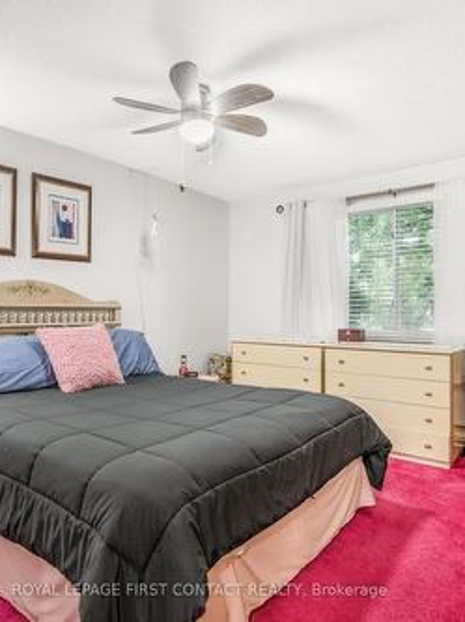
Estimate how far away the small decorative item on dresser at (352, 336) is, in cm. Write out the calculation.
Opposite edges: (336, 335), (365, 335)
True size: about 26.2 cm
Apparent size = 365 - 336 = 29 px
Focal length: about 450 px
Depth = focal length * true size / apparent size = 450 * 26.2 / 29 = 406.6 cm
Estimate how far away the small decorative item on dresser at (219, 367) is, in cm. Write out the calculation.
Opposite edges: (220, 353), (220, 381)
True size: about 30.5 cm
Apparent size = 381 - 353 = 28 px
Depth = focal length * true size / apparent size = 450 * 30.5 / 28 = 490.2 cm
